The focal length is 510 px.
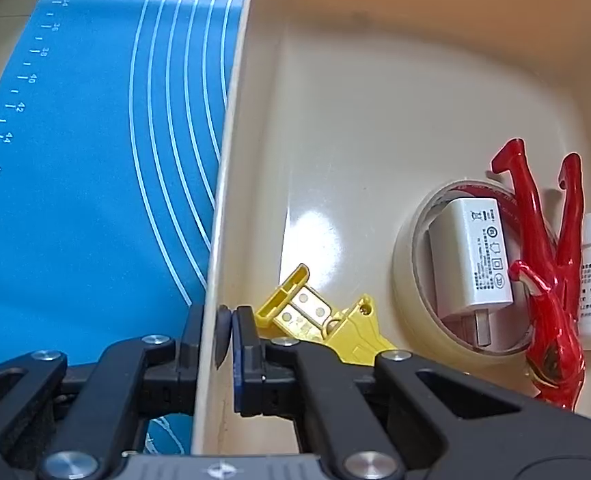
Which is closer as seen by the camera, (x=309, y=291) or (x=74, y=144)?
(x=309, y=291)

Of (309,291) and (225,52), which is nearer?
(309,291)

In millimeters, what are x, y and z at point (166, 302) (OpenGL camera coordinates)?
(-56, -28, -217)

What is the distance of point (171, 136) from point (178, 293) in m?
0.081

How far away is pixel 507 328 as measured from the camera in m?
0.204

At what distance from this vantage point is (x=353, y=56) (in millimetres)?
273

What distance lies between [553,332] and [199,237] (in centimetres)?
16.0

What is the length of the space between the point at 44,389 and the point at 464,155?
23.9 cm

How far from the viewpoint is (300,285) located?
0.686 ft

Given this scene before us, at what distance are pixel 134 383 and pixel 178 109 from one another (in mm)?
193

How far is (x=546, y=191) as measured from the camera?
0.258 meters

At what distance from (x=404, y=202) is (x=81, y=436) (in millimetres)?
207

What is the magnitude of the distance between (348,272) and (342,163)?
0.055m

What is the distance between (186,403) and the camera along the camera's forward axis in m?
0.097

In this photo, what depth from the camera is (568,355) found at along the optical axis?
0.601 feet

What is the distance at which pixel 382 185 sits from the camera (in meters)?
0.248

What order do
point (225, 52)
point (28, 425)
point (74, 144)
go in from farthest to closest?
point (225, 52) → point (74, 144) → point (28, 425)

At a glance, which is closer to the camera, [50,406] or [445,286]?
[50,406]

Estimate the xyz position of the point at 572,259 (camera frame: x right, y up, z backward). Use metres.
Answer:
(0.129, -0.011, -0.212)

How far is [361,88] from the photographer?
0.876 ft

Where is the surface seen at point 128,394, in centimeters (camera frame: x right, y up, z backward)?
(-2.6, -2.6, -7.7)

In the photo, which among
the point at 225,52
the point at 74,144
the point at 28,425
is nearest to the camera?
the point at 28,425

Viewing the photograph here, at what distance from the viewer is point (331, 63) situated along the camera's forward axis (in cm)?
27.0
